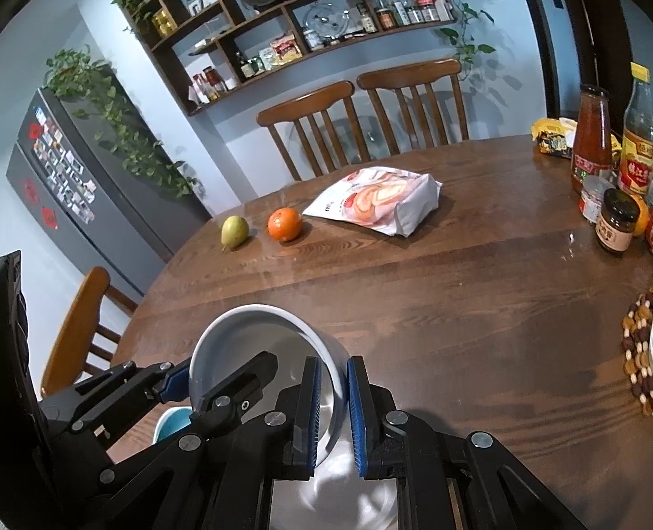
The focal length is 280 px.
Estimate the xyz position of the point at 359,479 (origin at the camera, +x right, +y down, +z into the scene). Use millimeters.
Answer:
(29, 186, 190)

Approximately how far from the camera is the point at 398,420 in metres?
0.07

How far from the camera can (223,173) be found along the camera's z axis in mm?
1363

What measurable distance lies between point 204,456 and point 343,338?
25.7 centimetres

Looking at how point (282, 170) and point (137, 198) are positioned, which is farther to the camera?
point (282, 170)

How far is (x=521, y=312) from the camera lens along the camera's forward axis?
240mm

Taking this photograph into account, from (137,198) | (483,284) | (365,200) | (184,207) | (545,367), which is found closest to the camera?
(545,367)

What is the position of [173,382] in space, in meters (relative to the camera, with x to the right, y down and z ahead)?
(-0.078, 0.058, 0.117)

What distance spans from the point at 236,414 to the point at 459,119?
1.26m

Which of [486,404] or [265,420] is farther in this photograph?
[486,404]

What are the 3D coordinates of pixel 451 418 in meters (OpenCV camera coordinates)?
(0.111, 0.132, 0.201)

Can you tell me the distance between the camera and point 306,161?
133.8 centimetres

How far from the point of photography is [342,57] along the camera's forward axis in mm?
1015

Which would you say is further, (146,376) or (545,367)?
(545,367)

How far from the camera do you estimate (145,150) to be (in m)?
1.11

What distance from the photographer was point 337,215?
447 millimetres

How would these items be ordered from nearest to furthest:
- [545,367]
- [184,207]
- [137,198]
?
1. [545,367]
2. [137,198]
3. [184,207]

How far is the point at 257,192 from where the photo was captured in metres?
1.62

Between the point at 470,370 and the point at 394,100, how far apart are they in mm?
1203

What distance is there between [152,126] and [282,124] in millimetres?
694

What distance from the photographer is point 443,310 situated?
28.2cm

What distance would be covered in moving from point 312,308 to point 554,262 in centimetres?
31.8

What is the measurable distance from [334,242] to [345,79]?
3.482ft
